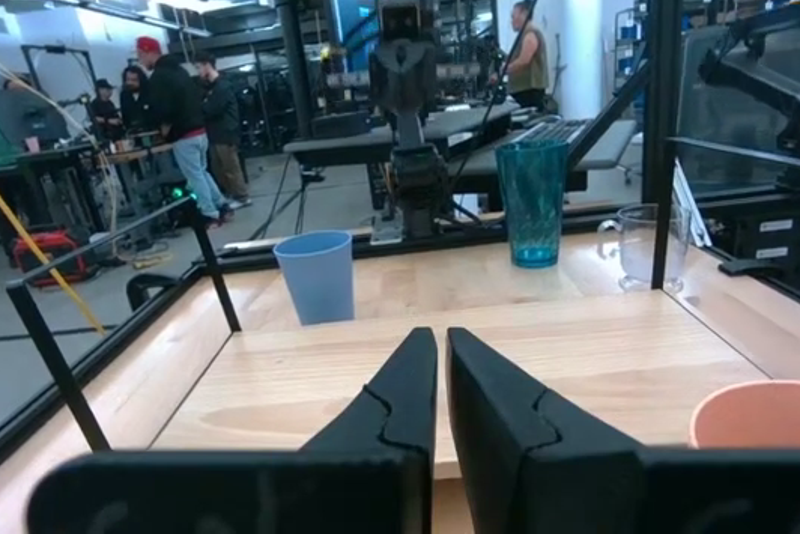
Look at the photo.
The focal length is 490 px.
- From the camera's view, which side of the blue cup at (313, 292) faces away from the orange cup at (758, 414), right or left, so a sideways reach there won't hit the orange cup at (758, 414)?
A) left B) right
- A) left
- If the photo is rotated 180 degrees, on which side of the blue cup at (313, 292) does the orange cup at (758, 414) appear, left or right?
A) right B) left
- B) left
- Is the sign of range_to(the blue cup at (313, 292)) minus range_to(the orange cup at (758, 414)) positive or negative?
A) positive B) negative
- A) positive
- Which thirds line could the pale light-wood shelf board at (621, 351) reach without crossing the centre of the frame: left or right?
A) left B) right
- B) right
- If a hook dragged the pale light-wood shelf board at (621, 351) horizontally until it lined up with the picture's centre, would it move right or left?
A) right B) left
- B) left
